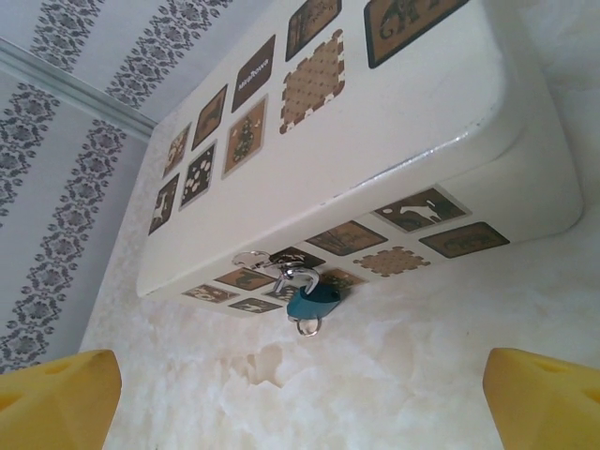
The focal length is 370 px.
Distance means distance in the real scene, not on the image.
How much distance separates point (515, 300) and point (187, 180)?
19.6 centimetres

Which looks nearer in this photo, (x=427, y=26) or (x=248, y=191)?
(x=427, y=26)

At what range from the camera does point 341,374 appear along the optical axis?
0.662ft

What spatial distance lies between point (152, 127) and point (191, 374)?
0.658m

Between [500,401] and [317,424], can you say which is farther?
[317,424]

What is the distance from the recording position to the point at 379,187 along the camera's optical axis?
4.69 inches

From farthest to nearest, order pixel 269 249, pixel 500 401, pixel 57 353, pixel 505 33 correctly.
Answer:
1. pixel 57 353
2. pixel 269 249
3. pixel 505 33
4. pixel 500 401

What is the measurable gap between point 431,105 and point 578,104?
99mm

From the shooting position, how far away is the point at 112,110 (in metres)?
0.774

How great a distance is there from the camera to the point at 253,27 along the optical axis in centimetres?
24.7

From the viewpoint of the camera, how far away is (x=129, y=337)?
459 millimetres

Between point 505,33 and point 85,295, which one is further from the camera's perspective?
point 85,295

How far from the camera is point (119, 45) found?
2.073ft

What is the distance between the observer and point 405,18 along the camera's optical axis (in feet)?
0.424

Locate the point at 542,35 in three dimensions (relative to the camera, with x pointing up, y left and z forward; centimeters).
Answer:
(9.7, -12.1, 18.3)

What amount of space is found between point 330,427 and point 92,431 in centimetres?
14.2

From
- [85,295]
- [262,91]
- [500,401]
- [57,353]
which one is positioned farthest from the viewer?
[85,295]

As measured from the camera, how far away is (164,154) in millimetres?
636

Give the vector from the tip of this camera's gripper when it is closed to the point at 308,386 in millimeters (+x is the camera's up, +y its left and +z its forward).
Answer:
(-57, -4, 122)

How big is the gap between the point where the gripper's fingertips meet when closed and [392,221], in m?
0.071

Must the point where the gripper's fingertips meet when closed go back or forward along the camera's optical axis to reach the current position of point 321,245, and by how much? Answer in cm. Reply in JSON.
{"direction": "forward", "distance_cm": 6.8}

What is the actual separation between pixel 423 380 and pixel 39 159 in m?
0.783

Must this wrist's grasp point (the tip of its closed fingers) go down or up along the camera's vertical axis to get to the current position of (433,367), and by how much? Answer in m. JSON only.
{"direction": "down", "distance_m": 0.027}

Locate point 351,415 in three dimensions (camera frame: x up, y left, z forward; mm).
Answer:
(-96, -26, 188)

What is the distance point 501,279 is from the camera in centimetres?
15.7

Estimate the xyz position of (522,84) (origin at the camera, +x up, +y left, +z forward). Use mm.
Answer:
(41, -63, 103)

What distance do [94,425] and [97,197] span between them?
764 mm
